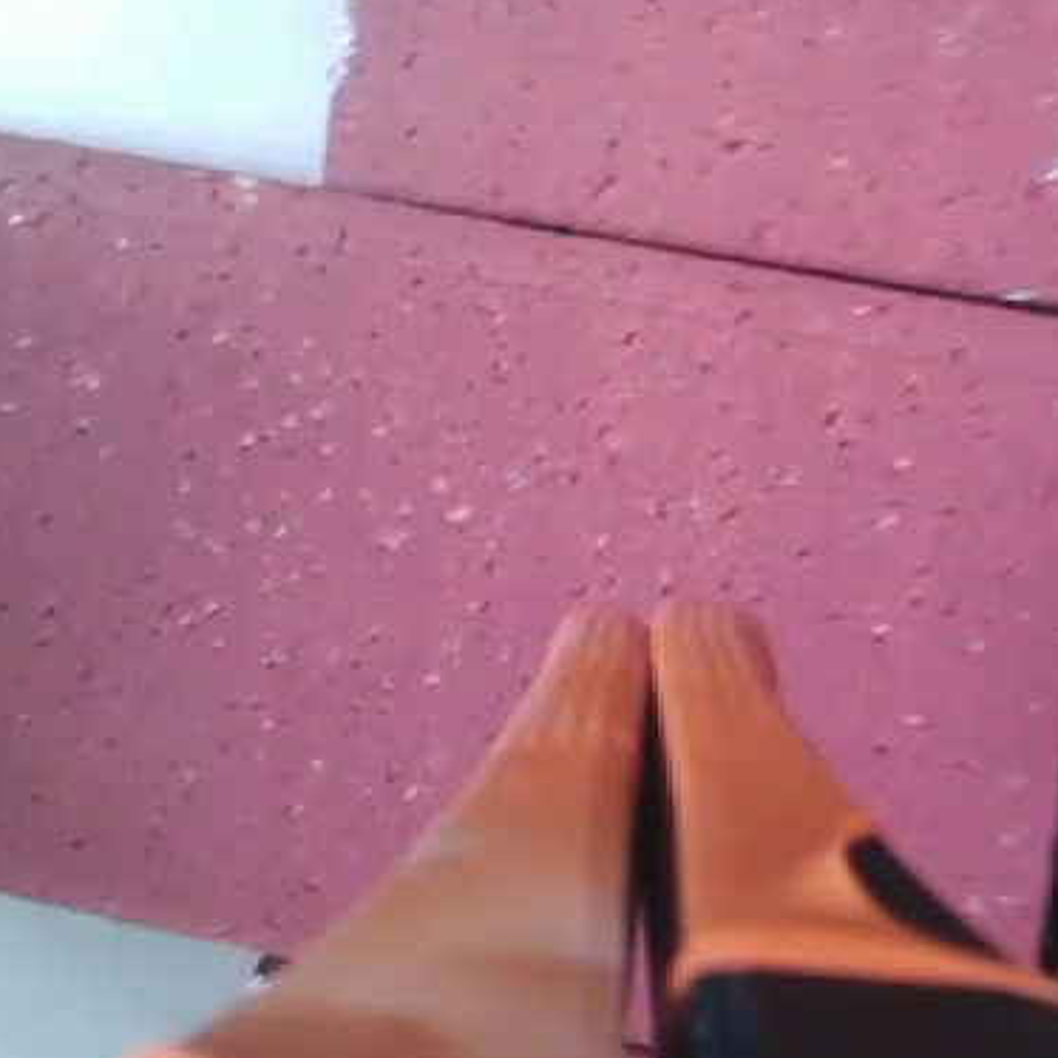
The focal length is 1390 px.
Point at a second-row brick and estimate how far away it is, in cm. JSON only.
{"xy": [466, 483], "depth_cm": 21.0}
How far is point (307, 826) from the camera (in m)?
0.215
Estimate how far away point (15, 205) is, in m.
0.216
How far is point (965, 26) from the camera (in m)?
0.203
